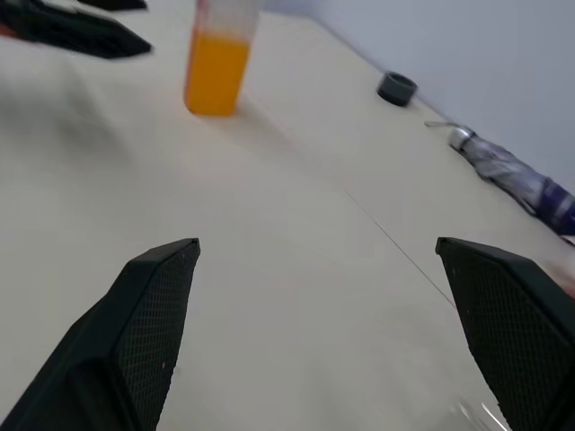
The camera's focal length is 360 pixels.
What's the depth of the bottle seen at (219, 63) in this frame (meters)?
~0.369 meters
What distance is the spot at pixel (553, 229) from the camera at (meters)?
~0.479 meters
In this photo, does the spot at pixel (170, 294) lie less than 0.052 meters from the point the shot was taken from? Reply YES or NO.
NO
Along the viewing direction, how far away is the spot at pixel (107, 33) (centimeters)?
~27.4 centimeters
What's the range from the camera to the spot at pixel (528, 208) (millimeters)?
~496 millimeters
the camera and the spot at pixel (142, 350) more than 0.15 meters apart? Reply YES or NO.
NO
